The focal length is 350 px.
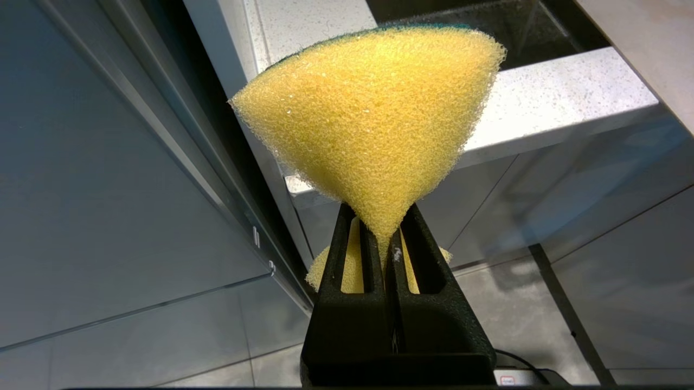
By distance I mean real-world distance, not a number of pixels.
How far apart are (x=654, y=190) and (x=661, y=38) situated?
345mm

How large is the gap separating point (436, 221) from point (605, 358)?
2.546ft

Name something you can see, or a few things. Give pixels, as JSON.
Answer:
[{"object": "yellow sponge", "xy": [374, 124]}]

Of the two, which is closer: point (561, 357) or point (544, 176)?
point (544, 176)

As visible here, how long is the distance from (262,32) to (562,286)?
1.093 m

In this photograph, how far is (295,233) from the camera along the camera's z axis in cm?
47.0

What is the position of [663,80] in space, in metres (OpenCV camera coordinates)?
(0.393, -0.151, 0.440)

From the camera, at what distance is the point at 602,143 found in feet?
1.650

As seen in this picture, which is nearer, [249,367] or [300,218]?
[300,218]

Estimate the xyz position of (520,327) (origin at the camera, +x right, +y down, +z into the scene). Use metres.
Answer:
(0.539, 0.405, 1.111)

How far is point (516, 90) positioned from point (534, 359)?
95.4 centimetres

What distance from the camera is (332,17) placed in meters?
0.443

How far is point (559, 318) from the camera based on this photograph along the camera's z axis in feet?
3.667

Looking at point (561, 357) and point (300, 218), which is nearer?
point (300, 218)

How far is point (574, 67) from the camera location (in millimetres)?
452

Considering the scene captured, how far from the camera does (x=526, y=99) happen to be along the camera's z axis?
0.428m

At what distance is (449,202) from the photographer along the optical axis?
0.549 meters

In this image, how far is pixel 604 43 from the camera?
0.484 meters
